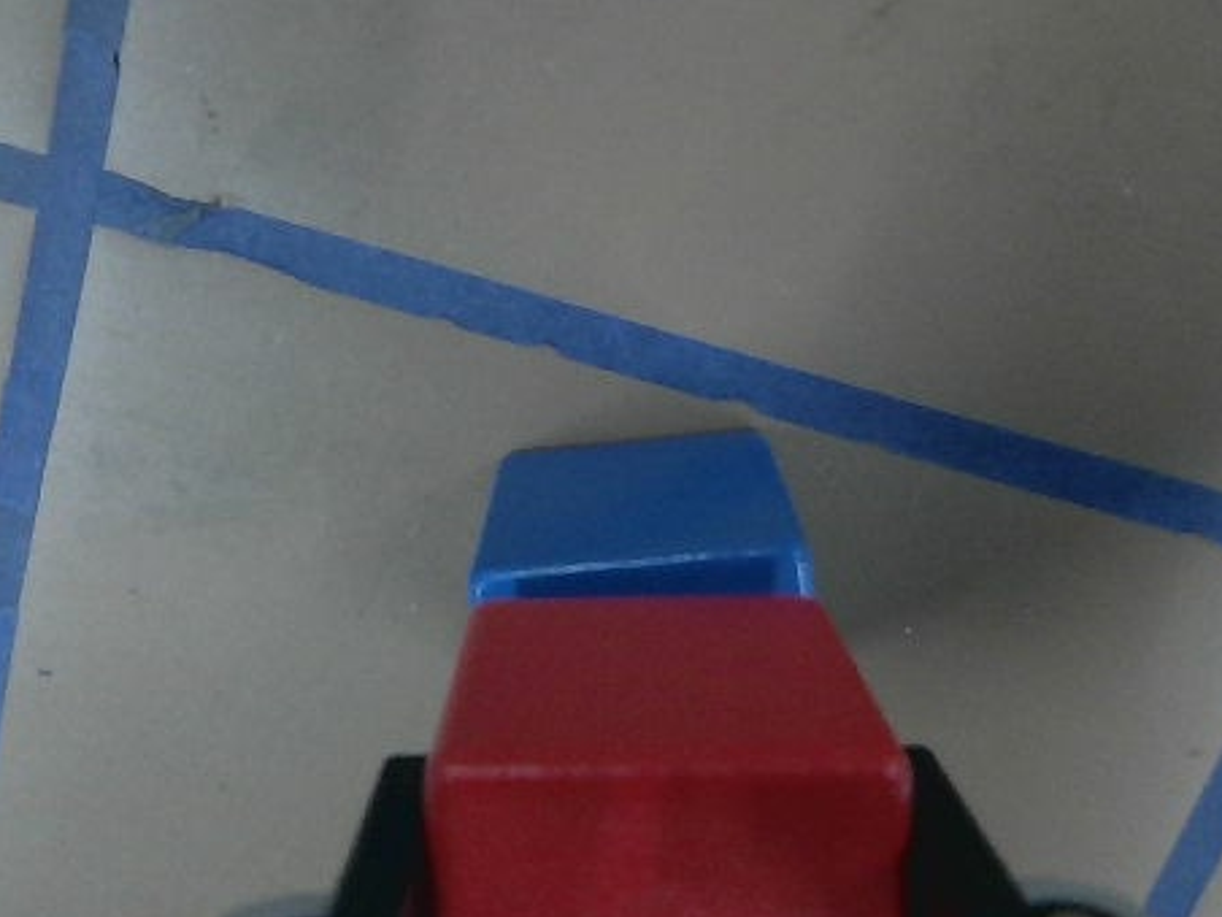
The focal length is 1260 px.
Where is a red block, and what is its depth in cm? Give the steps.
Pixel: (671, 783)
Opposite edges: (428, 806), (909, 806)
Size in the image = 909 - 428 = 481 px
Real size ≈ 4.9 cm
Depth = focal length · real size / size in the image = 1260 · 4.9 / 481 = 12.8 cm
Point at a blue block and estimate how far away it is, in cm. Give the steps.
Pixel: (671, 515)
Opposite edges: (489, 518), (794, 513)
Size in the image = √((794 - 489)² + (518 - 513)²) = 305 px
Real size ≈ 4.8 cm
Depth = focal length · real size / size in the image = 1260 · 4.8 / 305 = 19.8 cm
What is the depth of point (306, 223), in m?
0.22
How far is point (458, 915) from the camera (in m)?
0.13
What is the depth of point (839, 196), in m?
0.21
